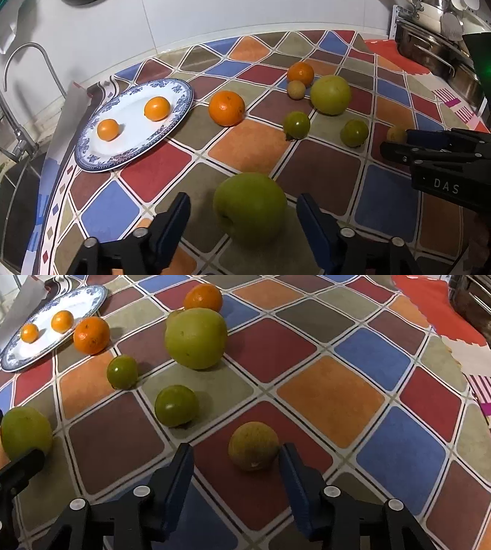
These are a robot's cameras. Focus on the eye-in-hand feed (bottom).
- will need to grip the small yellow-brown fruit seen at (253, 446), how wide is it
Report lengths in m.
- Close to 0.027 meters.
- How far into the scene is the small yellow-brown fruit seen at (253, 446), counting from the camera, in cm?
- Estimated at 11.7 centimeters.
